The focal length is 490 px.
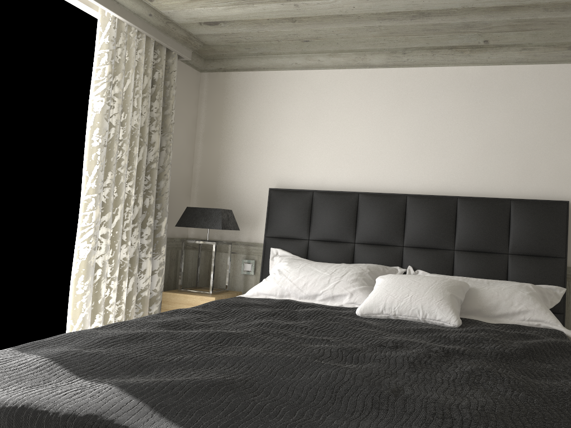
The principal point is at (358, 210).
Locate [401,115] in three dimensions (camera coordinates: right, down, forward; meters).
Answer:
(0.36, -0.79, 4.04)

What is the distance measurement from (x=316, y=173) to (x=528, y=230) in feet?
5.87

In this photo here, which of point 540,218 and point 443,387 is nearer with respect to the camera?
point 443,387

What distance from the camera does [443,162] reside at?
12.9 feet

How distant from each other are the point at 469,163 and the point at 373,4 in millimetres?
1425

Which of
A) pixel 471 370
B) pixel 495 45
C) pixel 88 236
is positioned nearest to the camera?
pixel 471 370

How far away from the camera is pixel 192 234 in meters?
4.48

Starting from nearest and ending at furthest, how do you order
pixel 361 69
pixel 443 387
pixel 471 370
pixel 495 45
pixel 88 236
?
pixel 443 387 → pixel 471 370 → pixel 88 236 → pixel 495 45 → pixel 361 69

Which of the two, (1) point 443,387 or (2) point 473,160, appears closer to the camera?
(1) point 443,387

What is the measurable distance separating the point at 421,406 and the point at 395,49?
3.12 m

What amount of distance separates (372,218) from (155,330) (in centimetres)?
206

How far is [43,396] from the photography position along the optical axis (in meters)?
1.33

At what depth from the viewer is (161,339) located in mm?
2056

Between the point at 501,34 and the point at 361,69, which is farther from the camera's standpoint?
the point at 361,69

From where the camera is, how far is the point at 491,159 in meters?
3.84

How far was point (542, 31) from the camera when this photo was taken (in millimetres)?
3427

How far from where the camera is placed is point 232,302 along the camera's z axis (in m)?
3.11

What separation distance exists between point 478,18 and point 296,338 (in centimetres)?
242

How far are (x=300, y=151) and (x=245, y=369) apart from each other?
2757mm

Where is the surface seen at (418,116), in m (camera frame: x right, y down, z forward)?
(0.49, -0.77, 4.01)

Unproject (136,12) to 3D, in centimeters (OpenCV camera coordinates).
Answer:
(-154, -138, 339)

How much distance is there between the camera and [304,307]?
3148 mm

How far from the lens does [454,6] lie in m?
3.14
